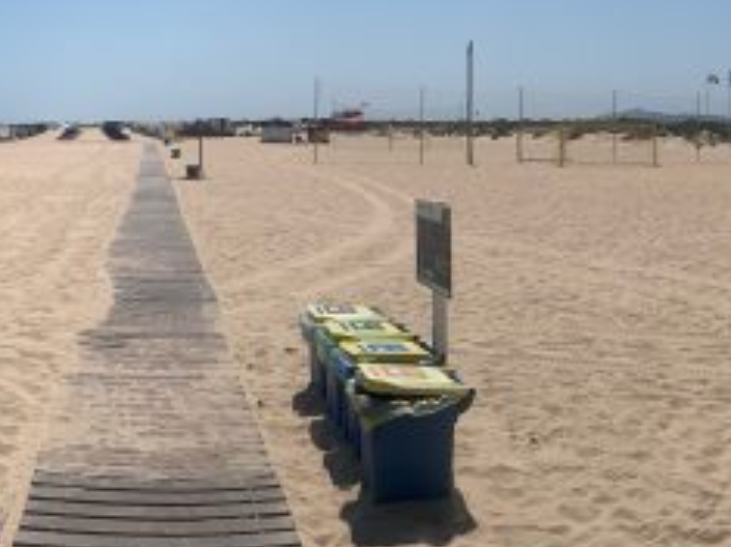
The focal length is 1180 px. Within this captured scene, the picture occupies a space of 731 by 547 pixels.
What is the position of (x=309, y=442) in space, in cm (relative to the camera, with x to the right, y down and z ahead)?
(-37, 94, 670)

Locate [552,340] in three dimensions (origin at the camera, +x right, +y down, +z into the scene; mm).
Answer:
(1401, 523, 10054)

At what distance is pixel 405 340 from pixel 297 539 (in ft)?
6.15

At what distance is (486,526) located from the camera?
18.2 feet

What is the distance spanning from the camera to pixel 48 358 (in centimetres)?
858

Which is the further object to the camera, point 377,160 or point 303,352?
point 377,160

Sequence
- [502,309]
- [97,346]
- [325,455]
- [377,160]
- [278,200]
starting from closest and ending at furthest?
1. [325,455]
2. [97,346]
3. [502,309]
4. [278,200]
5. [377,160]

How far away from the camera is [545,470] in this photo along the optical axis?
21.1 feet

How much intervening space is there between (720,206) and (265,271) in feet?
42.2

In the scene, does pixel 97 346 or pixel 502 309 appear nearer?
pixel 97 346

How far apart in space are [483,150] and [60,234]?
45.9 meters

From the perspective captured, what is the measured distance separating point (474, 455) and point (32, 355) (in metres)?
3.68

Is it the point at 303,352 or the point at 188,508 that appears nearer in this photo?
the point at 188,508

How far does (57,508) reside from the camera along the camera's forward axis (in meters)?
5.41

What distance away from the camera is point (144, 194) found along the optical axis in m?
26.6

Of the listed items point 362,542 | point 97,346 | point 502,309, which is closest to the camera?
point 362,542

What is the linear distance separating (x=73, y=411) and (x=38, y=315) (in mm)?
3538

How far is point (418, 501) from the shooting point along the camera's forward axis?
580 cm

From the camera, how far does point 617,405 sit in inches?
310

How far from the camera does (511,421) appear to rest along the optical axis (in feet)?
24.3

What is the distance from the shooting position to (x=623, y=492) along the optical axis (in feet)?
20.1

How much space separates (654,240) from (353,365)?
40.5ft

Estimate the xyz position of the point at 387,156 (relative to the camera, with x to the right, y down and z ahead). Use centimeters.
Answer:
(49, -520, 5279)
